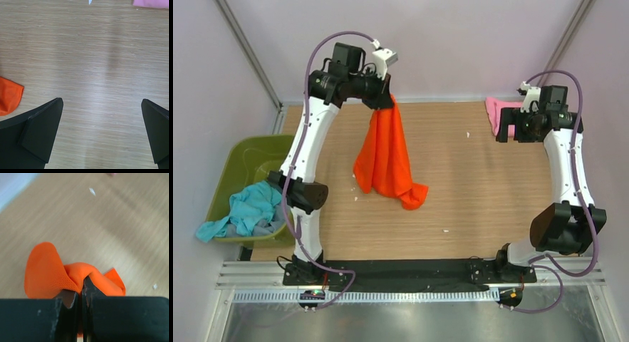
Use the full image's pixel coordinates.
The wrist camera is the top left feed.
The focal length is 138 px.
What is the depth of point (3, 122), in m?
0.079
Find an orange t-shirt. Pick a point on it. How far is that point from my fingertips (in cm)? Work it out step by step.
Where the fingertips would meet: pixel (101, 100), depth ≈ 14.9 cm
Orange t-shirt: pixel (2, 98), depth ≈ 40.1 cm
Ahead = object depth - fingertip depth = 40.1 - 14.9 = 25.2 cm
Right of the fingertips ≈ -29.4 cm
Down from the fingertips ≈ 2.4 cm
Distance = √(ahead² + right² + down²) = √(25.2² + (-29.4)² + 2.4²) = 38.8 cm
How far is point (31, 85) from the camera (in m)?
0.394
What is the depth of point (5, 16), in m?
0.366
